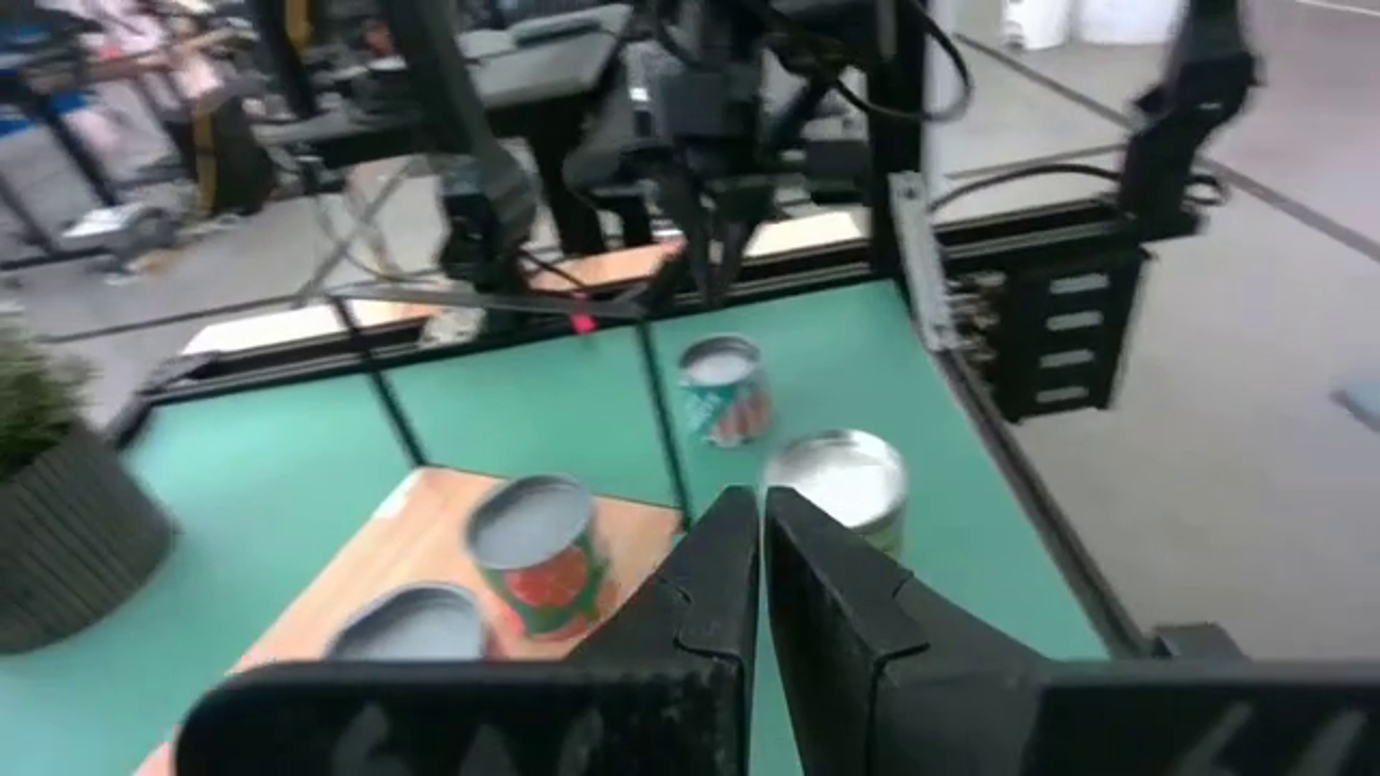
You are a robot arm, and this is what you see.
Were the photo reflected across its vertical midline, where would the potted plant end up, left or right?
Right
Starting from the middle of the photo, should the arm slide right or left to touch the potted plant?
Left
